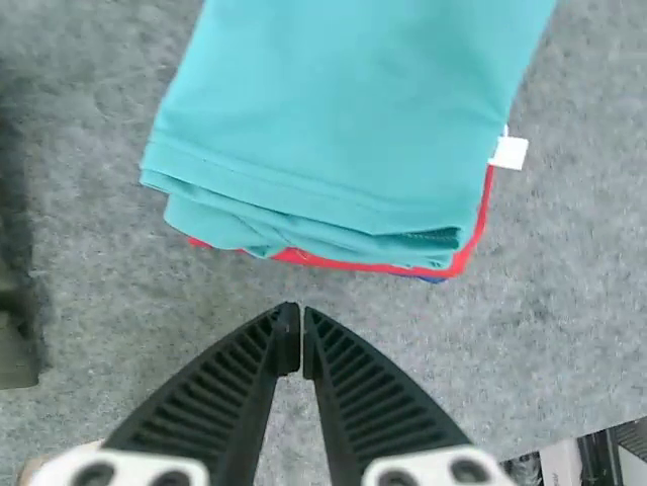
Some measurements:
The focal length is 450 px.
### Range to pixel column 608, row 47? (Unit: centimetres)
29

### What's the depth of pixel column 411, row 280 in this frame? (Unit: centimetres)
29

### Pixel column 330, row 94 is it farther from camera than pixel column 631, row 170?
no

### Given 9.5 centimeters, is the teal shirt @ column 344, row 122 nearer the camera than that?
no

